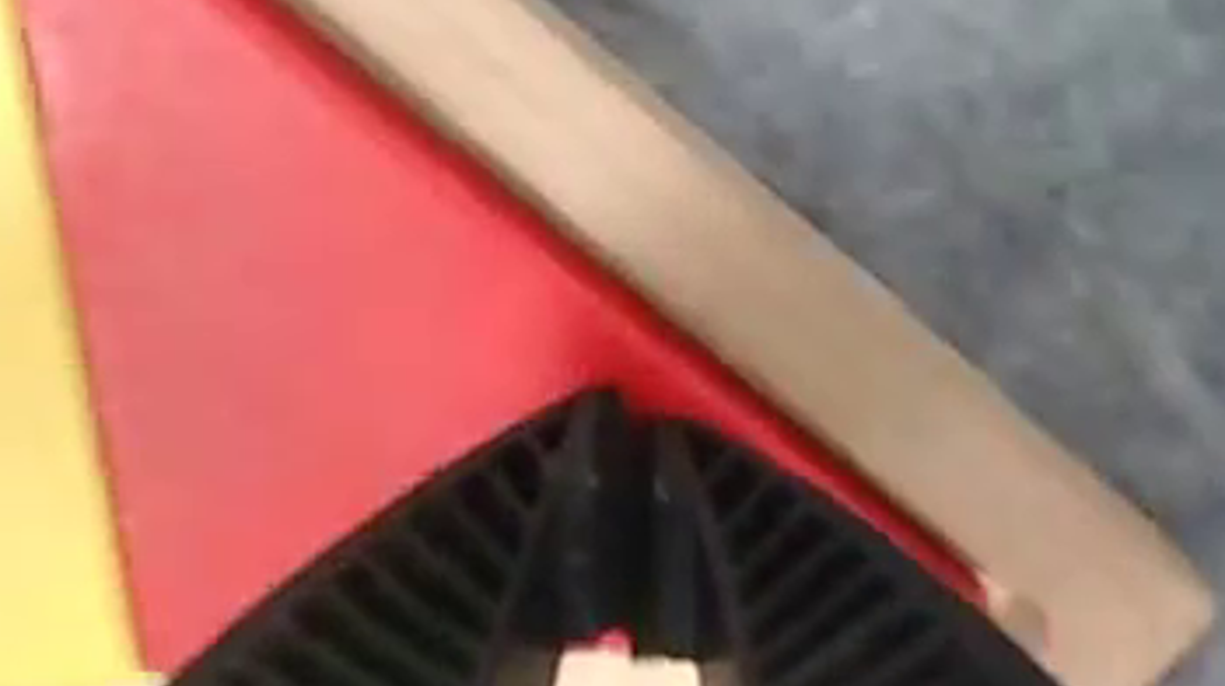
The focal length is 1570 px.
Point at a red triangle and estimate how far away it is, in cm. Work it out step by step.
Pixel: (320, 302)
Endpoints: (136, 618), (496, 180)
Apparent size = sqrt((496 - 136)^2 + (618 - 180)^2) = 567 px
Actual size: about 4.6 cm
Depth = focal length * actual size / apparent size = 1570 * 4.6 / 567 = 12.7 cm
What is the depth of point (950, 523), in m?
0.13
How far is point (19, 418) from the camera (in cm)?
12.2
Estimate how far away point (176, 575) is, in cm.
12.6
